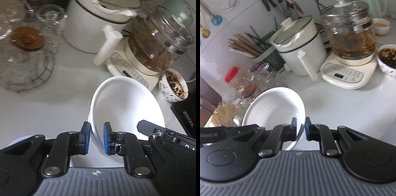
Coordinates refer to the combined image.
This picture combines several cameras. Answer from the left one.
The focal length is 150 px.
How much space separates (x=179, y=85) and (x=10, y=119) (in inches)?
21.32

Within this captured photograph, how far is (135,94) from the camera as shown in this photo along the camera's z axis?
0.660 feet

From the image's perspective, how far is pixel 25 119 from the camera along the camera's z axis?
0.284 metres

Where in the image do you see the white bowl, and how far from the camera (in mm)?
[124, 109], 206 mm

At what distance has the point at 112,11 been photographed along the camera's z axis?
0.300 m

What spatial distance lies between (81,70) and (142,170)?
14.04 inches

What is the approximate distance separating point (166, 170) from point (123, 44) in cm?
46.6

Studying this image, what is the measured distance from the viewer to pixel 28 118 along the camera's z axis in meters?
0.288

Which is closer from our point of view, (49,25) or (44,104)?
(49,25)

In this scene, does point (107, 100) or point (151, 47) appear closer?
point (107, 100)

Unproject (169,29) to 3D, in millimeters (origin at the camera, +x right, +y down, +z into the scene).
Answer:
(177, -167, 322)

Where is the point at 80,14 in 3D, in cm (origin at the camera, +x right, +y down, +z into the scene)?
(-4.2, -20.0, 32.6)

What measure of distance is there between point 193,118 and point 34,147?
2.025 feet

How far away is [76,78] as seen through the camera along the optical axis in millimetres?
380

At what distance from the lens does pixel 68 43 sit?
417mm

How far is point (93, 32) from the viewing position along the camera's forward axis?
35.7 centimetres

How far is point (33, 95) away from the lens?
0.312 metres

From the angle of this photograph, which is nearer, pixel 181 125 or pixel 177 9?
pixel 181 125
